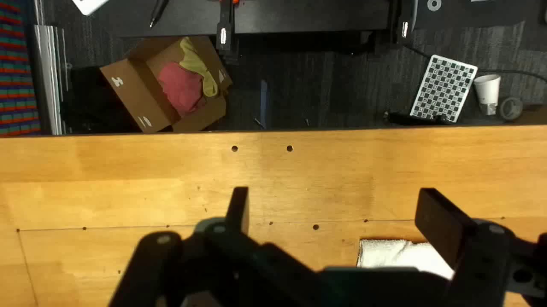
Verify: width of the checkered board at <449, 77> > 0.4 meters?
nope
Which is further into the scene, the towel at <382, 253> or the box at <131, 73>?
the box
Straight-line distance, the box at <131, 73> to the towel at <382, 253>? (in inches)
about 37 inches
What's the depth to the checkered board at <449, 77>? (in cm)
about 126 centimeters
